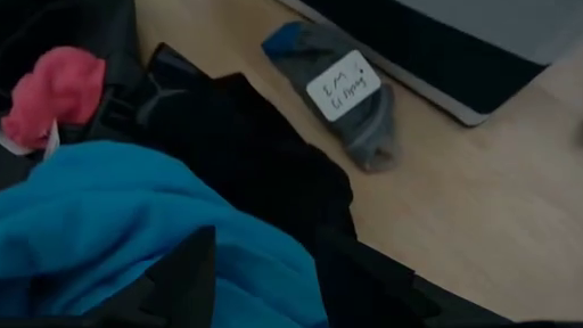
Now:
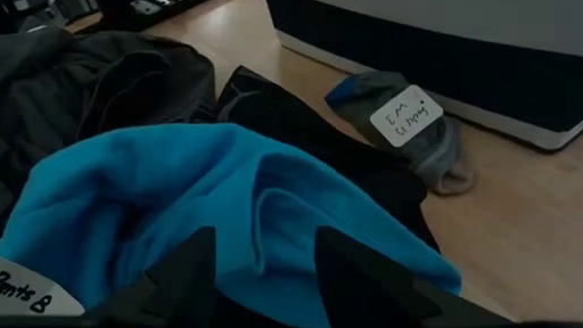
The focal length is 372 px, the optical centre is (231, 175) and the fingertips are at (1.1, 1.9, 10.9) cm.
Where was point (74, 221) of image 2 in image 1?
out of view
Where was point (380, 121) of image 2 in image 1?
[317, 91]
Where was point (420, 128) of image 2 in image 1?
[356, 102]
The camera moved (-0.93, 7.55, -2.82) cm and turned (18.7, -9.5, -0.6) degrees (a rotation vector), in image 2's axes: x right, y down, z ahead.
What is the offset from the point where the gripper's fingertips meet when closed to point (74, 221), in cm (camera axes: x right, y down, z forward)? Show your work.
Same point in image 1: out of view, so can't triangulate
Depth by eye ≈ 15.0 cm
Right of the camera = (x − centre x) × depth ÷ focal length = (74 − 231) × 15.0 ÷ 372 = -6.3 cm
Down from the camera = (y − centre y) × depth ÷ focal length = (221 − 175) × 15.0 ÷ 372 = 1.9 cm
From the fingertips = (right, down, depth) − fingertips = (-6.3, 1.9, 15.0) − (1.1, 1.9, 10.9) = (-7.4, 0.0, 4.1) cm
Between the fingers? no
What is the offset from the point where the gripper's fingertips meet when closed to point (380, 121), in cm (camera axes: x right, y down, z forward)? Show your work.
Same point in image 1: (317, 91)
Lens distortion: small
Corrected for the turn = (317, 91) rotated by (-18.7, 9.5, 0.6) degrees = (384, 214)
Shift in y = 214 − 121 = 93 px
Pixels from centre = 214 − 175 = 39 px
Depth = (focal length × move down − pixels from centre × move ahead) ÷ shift = (372 × 7.55 − 39 × (-2.82)) ÷ 93 = (2808.6 − (-109.98)) ÷ 93 = 2918.58 ÷ 93 = 31.4 cm
Right of the camera = (x − centre x) × depth ÷ focal length = (380 − 231) × 31.4 ÷ 372 = 12.6 cm
Down from the camera = (y − centre y) × depth ÷ focal length = (121 − 175) × 31.4 ÷ 372 = -4.6 cm
From the fingertips = (right, down, depth) − fingertips = (12.6, -4.6, 31.4) − (1.1, 1.9, 10.9) = (11.5, -6.5, 20.5) cm
Between the fingers? no
